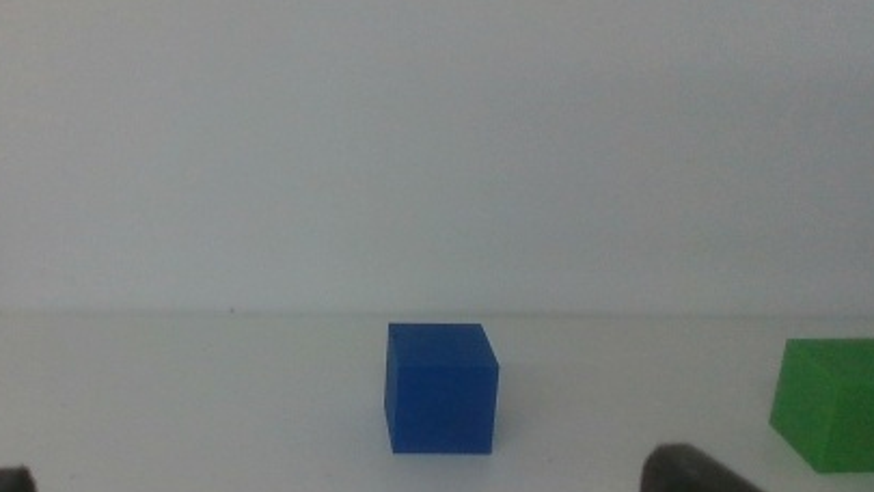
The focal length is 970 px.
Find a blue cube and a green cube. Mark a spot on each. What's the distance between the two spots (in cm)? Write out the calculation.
Blue cube: pixel (439, 361), depth ≈ 48.6 cm
Green cube: pixel (851, 400), depth ≈ 46.9 cm
Offset across the image ≈ 19.6 cm
Depth offset = 48.6 − 46.9 = 1.7 cm
Distance = √(offset across the image² + depth offset²) = √(19.6² + 1.7²) = 19.7 cm
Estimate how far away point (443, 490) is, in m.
0.47
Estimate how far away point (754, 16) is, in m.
0.59
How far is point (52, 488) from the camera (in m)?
0.48
